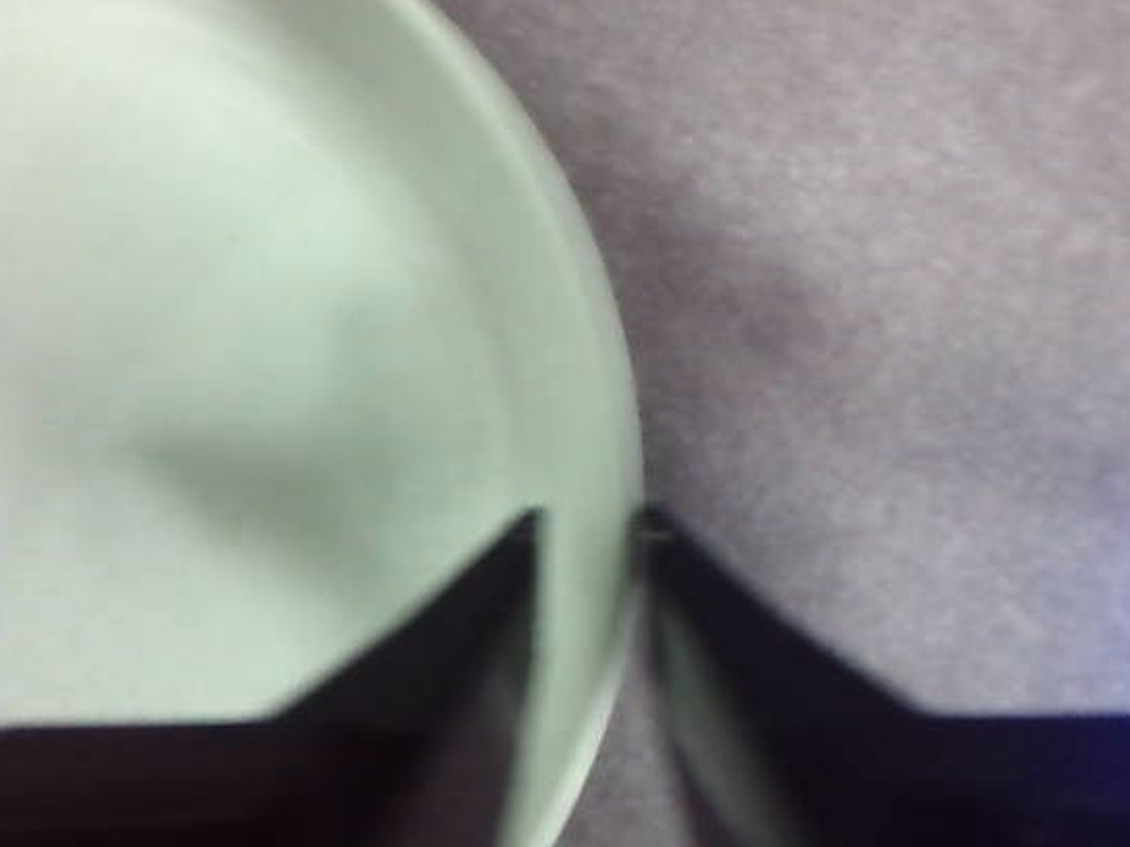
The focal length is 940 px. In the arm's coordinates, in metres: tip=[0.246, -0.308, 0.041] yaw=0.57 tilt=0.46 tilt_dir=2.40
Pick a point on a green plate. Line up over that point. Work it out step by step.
Green plate: pixel (267, 320)
Spot straight below the gripper: (598, 531)
Offset right in the picture ≈ -0.062 m
Offset up in the picture ≈ 0.035 m
Picture right, in the arm's axes = (cos(yaw), sin(yaw)) = (cos(0.57), sin(0.57)) = (0.842, 0.540)
Picture up, in the arm's axes = (-sin(yaw), cos(yaw)) = (-0.540, 0.842)
Move = offset right × picture right + offset up × picture up = -0.062 × (0.842, 0.540) + 0.035 × (-0.540, 0.842) = (-0.071, -0.004) m
Goal = tip + move = (0.246, -0.308) + (-0.071, -0.004) = (0.175, -0.312) m
Distance to move = √((-0.071)² + (-0.004)²) = 0.071 m
Already lined up (within 0.02 m)? 0.071 ≥ 0.02, so no
